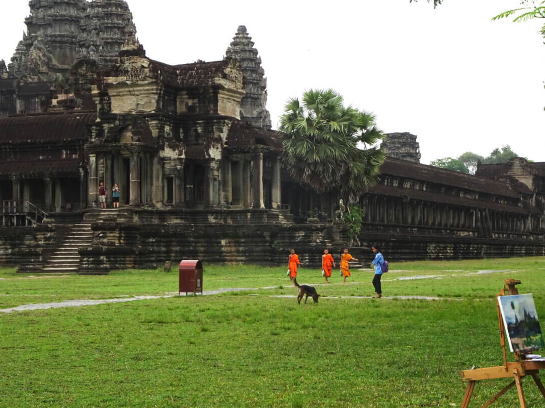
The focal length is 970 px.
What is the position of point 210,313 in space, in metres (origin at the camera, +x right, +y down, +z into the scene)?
(-1.21, 2.15, 19.14)

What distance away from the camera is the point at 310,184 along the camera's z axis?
4689 cm

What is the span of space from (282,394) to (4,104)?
72.3m

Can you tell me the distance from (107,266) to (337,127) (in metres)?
13.4

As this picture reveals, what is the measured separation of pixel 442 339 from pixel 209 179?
31.0 m

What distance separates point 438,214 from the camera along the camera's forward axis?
2842 inches

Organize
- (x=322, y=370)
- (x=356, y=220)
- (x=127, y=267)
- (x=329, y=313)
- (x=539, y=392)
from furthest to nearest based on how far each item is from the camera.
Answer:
(x=356, y=220) > (x=127, y=267) > (x=329, y=313) > (x=322, y=370) > (x=539, y=392)

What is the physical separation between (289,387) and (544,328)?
685 centimetres

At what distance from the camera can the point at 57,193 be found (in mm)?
51226

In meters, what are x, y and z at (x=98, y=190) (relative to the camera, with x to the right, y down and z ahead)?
(-7.83, -0.63, 44.06)

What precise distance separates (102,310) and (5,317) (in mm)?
2126

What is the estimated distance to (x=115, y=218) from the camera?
42.7 metres

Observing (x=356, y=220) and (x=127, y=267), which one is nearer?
(x=127, y=267)

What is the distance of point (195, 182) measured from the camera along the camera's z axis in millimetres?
46499

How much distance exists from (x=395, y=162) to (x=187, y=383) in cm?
5530

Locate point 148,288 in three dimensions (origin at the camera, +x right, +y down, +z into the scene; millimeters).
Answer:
(-3614, 2452, 28415)

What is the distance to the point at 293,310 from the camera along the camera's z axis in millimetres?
19709

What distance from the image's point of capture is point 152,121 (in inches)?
1745

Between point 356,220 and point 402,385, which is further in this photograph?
point 356,220

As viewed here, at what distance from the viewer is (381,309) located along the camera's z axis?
19.4m

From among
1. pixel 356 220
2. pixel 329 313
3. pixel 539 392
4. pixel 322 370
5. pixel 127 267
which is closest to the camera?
pixel 539 392

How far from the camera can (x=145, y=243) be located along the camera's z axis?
40598 mm

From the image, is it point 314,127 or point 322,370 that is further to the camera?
point 314,127
